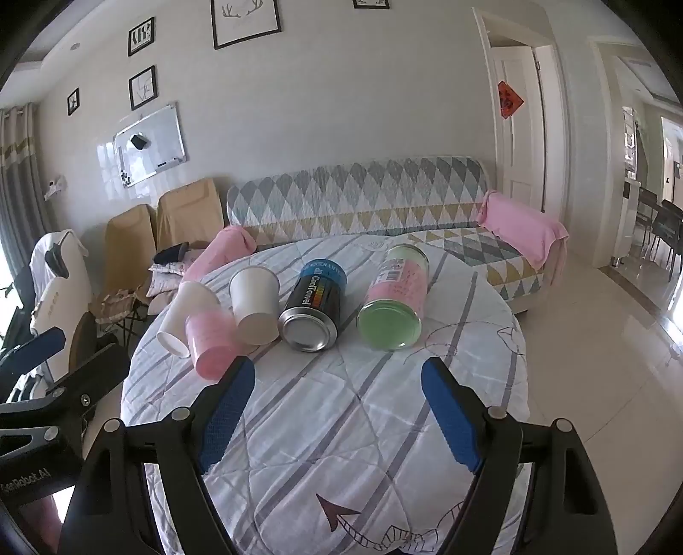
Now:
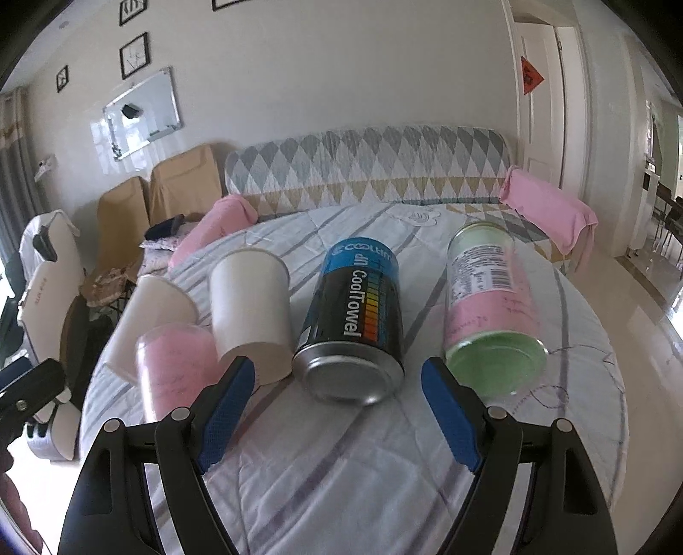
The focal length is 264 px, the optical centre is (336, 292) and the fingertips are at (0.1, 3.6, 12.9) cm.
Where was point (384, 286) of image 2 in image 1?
[329, 284]
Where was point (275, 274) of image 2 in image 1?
[271, 281]
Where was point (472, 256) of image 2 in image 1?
[383, 266]
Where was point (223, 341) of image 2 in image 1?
[239, 315]
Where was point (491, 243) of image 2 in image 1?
[399, 257]
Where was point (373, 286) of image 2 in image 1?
[322, 284]
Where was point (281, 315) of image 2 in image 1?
[273, 302]
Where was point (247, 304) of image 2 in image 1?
[254, 296]
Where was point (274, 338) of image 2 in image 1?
[268, 312]
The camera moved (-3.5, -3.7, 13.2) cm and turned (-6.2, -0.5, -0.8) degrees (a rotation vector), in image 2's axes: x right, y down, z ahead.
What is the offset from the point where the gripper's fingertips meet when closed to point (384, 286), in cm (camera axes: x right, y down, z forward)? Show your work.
Match in image 1: (329, 284)
Lens distortion: small
With the camera's turn undone = (329, 284) rotated by (6.2, 0.5, 0.8) degrees = (332, 255)
Parallax in x = 332 − 384 = -52 px
Pixels from centre = 332 − 336 = -4 px
Depth = (focal length × move right − pixels from centre × move ahead) / parallax = (264 × (-3.5) − (-4) × 13.2) / (-52) = (-924 − (-52.8)) / (-52) = -871.2 / (-52) = 16.8 cm
Right of the camera = (x − centre x) × depth / focal length = (384 − 336) × 16.8 / 264 = 3.1 cm
Down from the camera = (y − centre y) × depth / focal length = (286 − 292) × 16.8 / 264 = -0.4 cm
Offset = (right, down, depth) − fingertips = (3.1, -0.4, 16.8) − (0.1, 3.6, 12.9) = (3.0, -4.0, 3.9) cm
Between the fingers? no
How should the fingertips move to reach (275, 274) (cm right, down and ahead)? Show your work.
Match in image 1: (271, 281)
Lens distortion: small
With the camera's turn undone = (271, 281) rotated by (6.2, 0.5, 0.8) degrees = (273, 251)
Parallax in y = 251 − 274 = -23 px
Pixels from centre = 251 − 292 = -41 px
Depth = (focal length × move down − pixels from centre × move ahead) / parallax = (264 × (-3.7) − (-41) × 13.2) / (-23) = (-976.8 − (-541.2)) / (-23) = -435.6 / (-23) = 18.9 cm
Right of the camera = (x − centre x) × depth / focal length = (275 − 336) × 18.9 / 264 = -4.4 cm
Down from the camera = (y − centre y) × depth / focal length = (274 − 292) × 18.9 / 264 = -1.3 cm
Offset = (right, down, depth) − fingertips = (-4.4, -1.3, 18.9) − (0.1, 3.6, 12.9) = (-4.5, -4.9, 6.0) cm
Between the fingers? no
